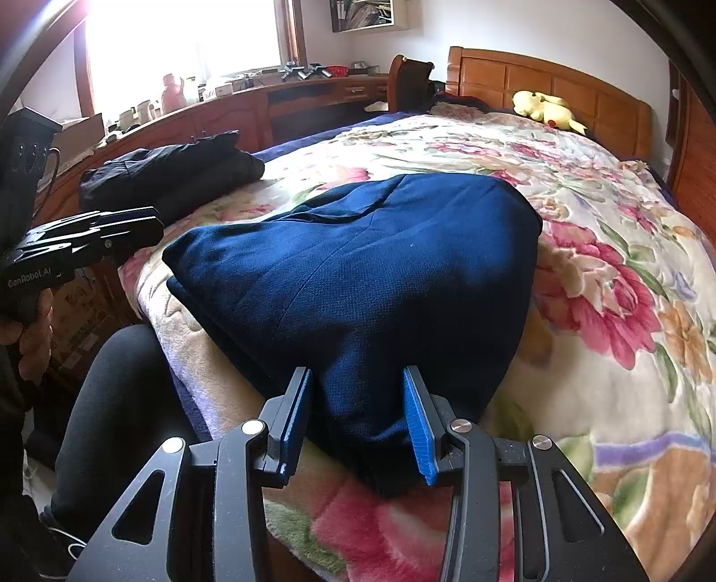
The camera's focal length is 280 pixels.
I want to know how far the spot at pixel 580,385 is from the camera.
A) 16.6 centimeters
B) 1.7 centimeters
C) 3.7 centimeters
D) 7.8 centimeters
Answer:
A
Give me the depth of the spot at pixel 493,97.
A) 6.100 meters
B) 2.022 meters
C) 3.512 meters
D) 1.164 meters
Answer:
D
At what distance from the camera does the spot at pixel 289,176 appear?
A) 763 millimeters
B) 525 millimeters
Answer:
B
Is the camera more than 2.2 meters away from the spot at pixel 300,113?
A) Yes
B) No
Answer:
B
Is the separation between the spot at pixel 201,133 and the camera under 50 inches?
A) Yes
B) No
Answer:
A
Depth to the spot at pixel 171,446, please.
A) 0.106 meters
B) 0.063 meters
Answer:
B
